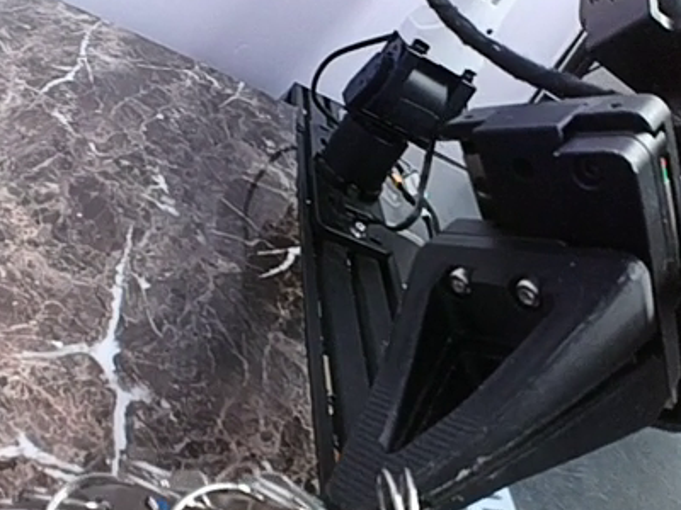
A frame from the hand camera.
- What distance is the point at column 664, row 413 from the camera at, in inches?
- ~5.8 in
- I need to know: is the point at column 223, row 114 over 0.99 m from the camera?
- no
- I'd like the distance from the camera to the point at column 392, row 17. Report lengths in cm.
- ~64.8 cm
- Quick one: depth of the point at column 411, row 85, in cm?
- ~43.4 cm
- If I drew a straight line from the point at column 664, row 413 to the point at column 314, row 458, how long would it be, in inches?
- ~7.0 in
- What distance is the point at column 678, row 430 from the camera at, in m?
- ~0.148 m
